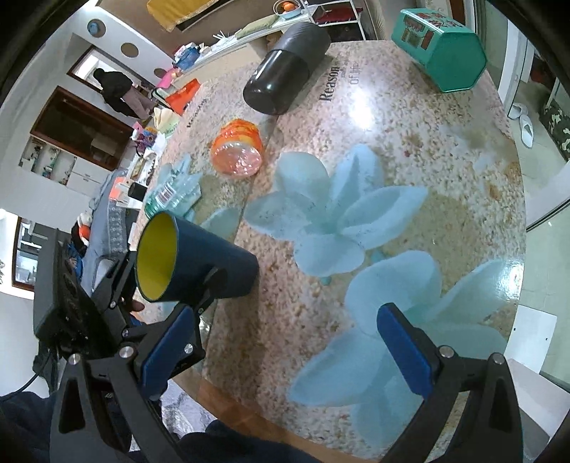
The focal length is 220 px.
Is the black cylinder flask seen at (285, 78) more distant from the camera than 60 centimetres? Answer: Nope
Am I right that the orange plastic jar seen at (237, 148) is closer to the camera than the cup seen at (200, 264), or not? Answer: Nope
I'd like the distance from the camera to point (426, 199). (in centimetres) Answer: About 17.8 centimetres from the camera.
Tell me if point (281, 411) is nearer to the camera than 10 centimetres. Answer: Nope
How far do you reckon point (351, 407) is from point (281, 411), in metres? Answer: That's roughly 0.081 metres.
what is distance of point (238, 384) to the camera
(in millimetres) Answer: Its depth is about 224 millimetres.
